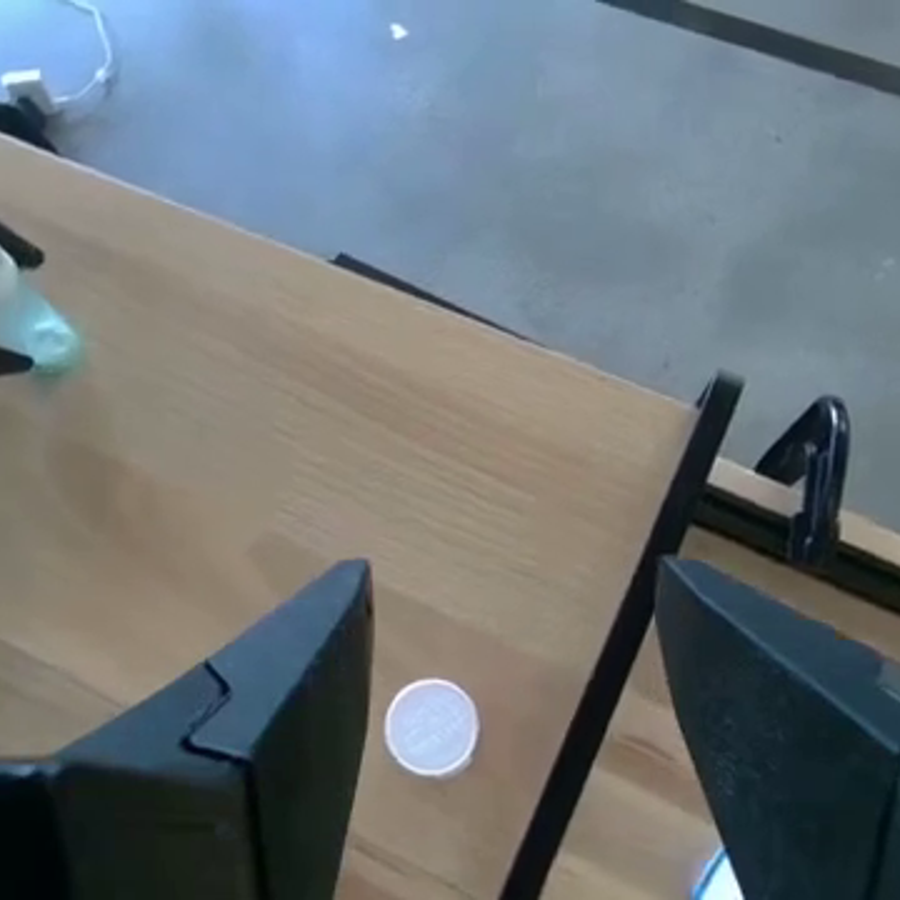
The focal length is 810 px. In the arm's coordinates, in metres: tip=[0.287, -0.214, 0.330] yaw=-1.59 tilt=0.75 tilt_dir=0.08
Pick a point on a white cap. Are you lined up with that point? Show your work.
White cap: at (431, 721)
Where the gripper would land if it went straight down: (527, 705)
Gap right in the image ≈ -0.028 m
Gap up in the image ≈ -0.009 m
Image right, in the arm's axes = (cos(yaw), sin(yaw)) = (cos(-1.59), sin(-1.59)) = (-0.019, -1.000)
Image up, in the arm's axes = (-sin(yaw), cos(yaw)) = (1.000, -0.019)
Move = gap right · image right + gap up · image up = -0.028 · (-0.019, -1.000) + (-0.009) · (1.000, -0.019) = (-0.008, 0.028) m
Goal = tip + move = (0.287, -0.214) + (-0.008, 0.028) = (0.279, -0.186) m
Distance to move = √((-0.008)² + 0.028²) = 0.029 m
Lined up (within 0.02 m)? 0.029 ≥ 0.02, so no
